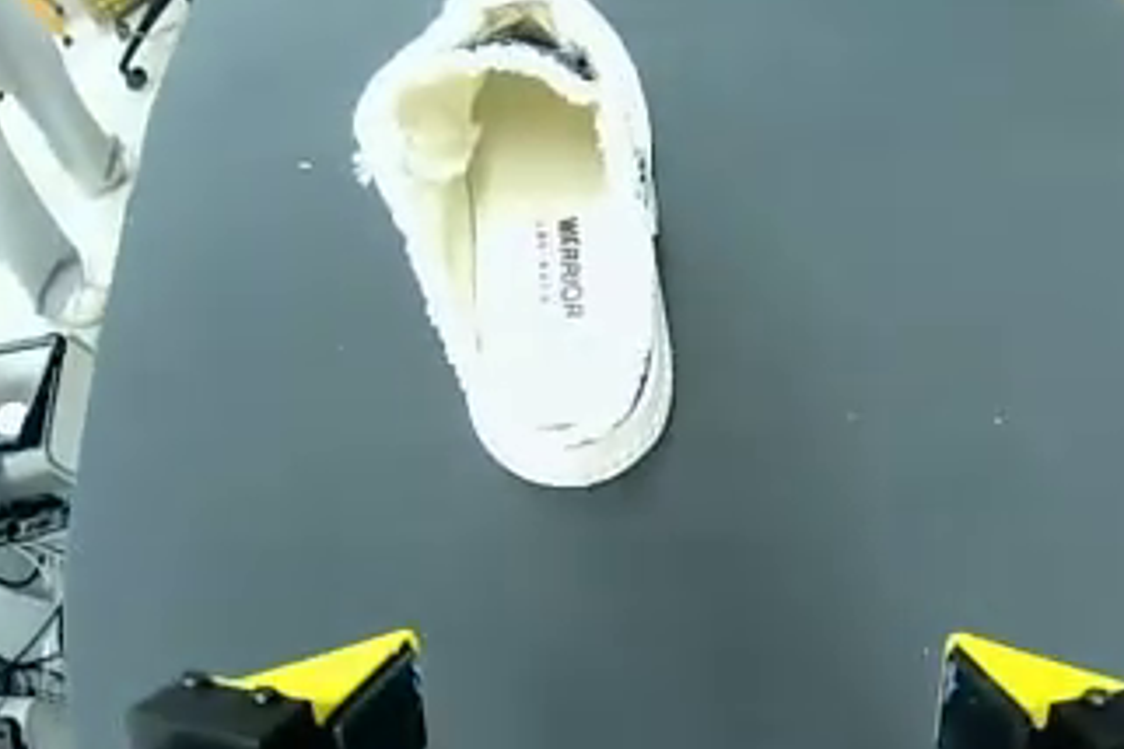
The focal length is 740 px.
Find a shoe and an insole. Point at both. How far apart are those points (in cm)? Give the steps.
Shoe: at (502, 134), depth ≈ 30.7 cm
Insole: at (565, 302), depth ≈ 28.0 cm
Offset across the image ≈ 8.4 cm
Depth offset = 30.7 - 28.0 = 2.7 cm
Distance = √(offset across the image² + depth offset²) = √(8.4² + 2.7²) = 8.8 cm
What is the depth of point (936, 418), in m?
0.28
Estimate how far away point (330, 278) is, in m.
0.32
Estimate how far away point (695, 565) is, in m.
0.26
